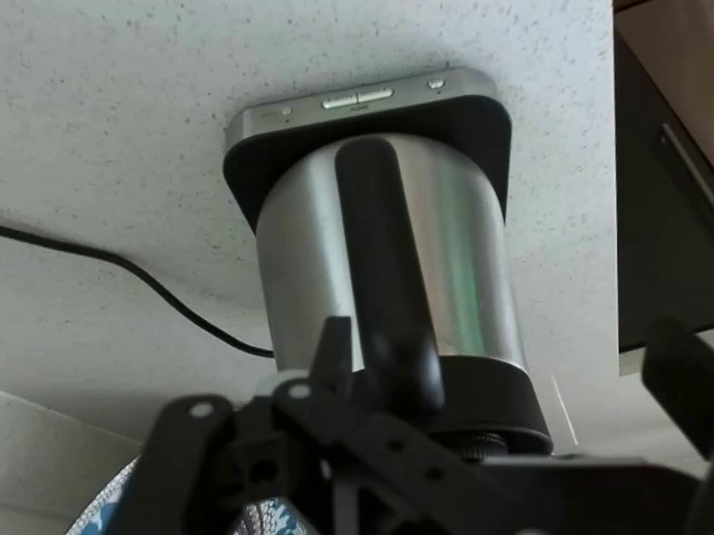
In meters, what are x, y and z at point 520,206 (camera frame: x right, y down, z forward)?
(0.130, -0.049, 0.426)

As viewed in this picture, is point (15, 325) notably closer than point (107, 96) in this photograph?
No

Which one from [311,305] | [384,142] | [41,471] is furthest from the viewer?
[41,471]

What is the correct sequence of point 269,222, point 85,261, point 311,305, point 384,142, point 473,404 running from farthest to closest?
point 85,261, point 269,222, point 311,305, point 384,142, point 473,404

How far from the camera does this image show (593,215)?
0.45 meters

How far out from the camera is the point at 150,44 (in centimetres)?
29.5

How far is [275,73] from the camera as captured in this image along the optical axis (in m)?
0.32

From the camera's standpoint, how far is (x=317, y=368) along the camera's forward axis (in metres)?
0.13

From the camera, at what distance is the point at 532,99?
34.5 cm

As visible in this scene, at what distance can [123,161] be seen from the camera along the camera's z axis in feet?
1.17

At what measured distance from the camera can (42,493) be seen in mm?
596

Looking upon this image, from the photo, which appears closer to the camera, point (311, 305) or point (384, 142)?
point (384, 142)

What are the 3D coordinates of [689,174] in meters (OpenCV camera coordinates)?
(0.541, -0.152, 0.859)

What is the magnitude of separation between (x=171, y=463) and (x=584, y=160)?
1.235 feet

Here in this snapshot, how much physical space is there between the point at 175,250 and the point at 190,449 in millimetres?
354

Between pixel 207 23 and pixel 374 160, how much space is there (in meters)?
0.12

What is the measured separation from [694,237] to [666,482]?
0.86 meters

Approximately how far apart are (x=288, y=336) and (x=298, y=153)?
106 millimetres

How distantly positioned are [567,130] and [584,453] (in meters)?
0.86

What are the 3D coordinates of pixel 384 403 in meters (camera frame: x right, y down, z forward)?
(0.011, 0.052, 0.210)

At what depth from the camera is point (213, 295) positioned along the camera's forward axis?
48.4 centimetres

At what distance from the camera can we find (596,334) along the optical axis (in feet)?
2.04

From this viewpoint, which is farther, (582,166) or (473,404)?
(582,166)
